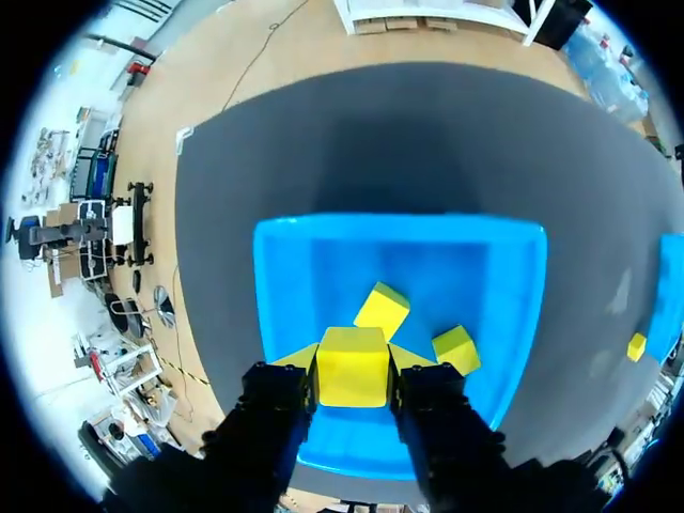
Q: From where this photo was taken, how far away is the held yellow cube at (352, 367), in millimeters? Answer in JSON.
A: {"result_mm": 92}
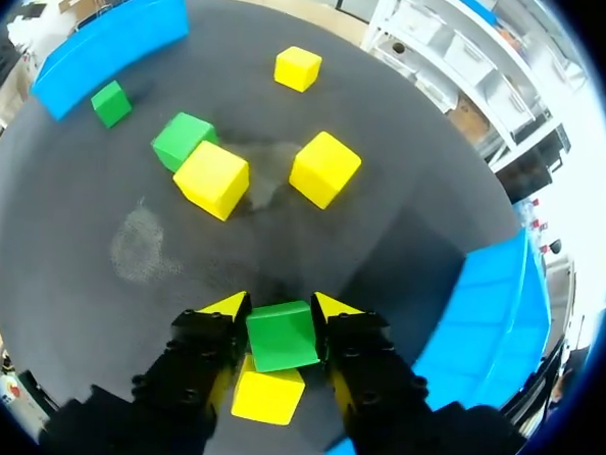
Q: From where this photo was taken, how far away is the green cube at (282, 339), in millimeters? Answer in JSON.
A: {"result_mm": 86}
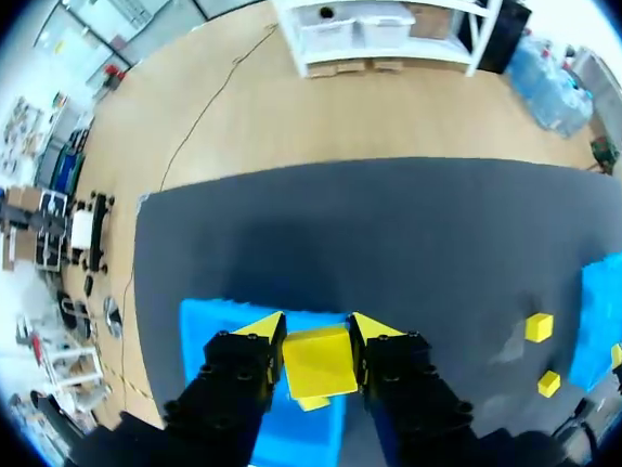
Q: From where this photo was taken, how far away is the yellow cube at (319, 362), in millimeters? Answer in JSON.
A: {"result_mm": 96}
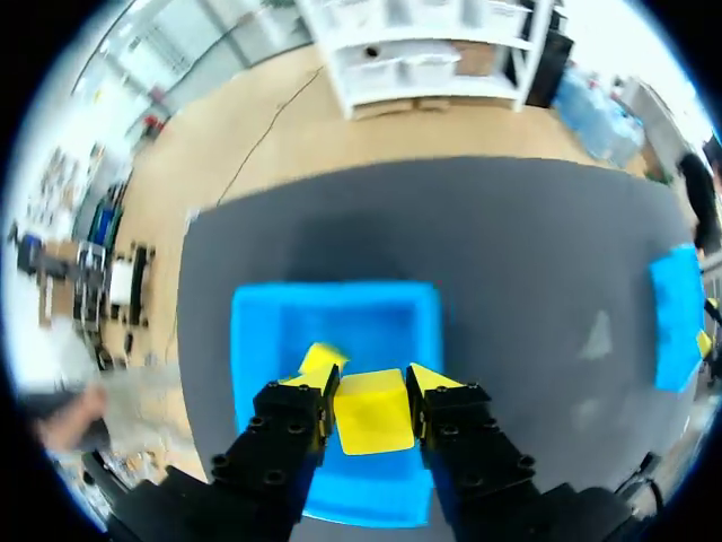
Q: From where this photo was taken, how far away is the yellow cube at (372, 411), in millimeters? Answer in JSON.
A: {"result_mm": 95}
